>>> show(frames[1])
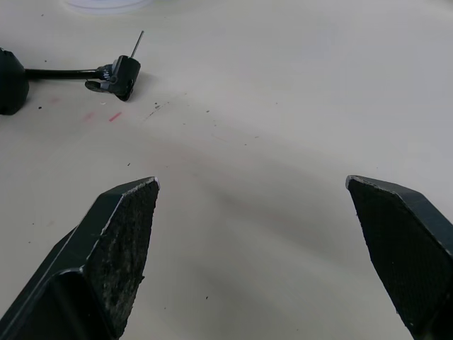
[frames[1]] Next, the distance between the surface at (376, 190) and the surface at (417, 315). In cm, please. Around 3.3 cm.
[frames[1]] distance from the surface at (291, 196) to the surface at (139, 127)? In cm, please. Around 11.5 cm.
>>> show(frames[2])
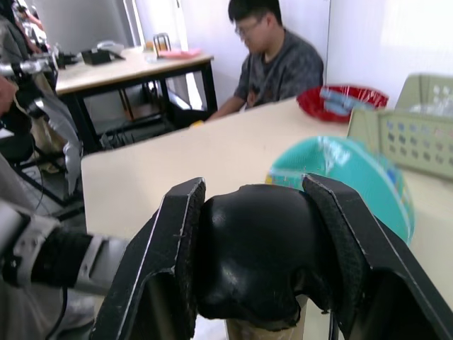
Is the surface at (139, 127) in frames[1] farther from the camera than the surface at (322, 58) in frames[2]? No.
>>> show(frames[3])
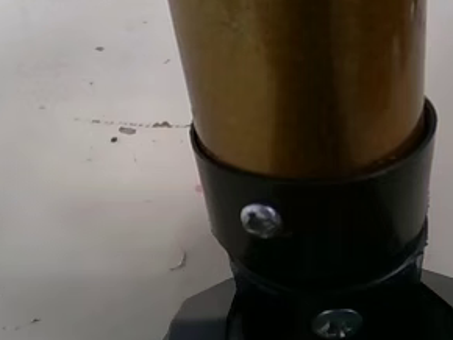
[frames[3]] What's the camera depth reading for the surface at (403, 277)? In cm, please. Around 7.8 cm.
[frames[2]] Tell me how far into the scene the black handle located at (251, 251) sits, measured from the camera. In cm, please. Around 6.7 cm.
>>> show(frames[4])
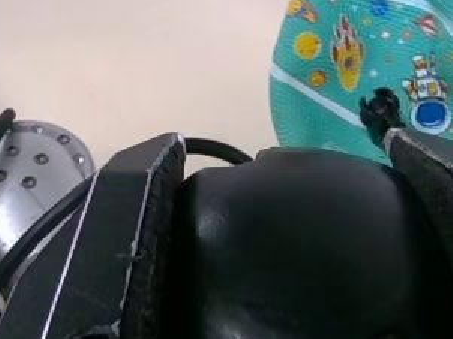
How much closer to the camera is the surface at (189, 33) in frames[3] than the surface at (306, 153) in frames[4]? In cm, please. 2.0 cm.
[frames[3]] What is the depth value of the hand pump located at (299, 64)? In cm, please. Around 6.3 cm.
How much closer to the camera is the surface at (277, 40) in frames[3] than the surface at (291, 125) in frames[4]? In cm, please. 22.8 cm.
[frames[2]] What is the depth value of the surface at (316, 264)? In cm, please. Around 6.5 cm.
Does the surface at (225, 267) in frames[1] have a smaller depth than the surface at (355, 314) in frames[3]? No.
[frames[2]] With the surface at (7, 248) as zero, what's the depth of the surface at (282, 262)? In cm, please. Around -19.4 cm.
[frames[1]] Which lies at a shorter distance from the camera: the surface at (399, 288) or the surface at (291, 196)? The surface at (399, 288).
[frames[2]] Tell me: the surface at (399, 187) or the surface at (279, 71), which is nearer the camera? The surface at (399, 187).
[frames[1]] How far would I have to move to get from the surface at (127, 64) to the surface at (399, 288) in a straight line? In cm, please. Around 20.7 cm.
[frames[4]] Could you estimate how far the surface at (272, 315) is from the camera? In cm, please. Around 6.9 cm.
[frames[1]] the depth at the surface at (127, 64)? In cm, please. Around 20.2 cm.
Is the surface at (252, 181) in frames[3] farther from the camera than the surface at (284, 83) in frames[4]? No.
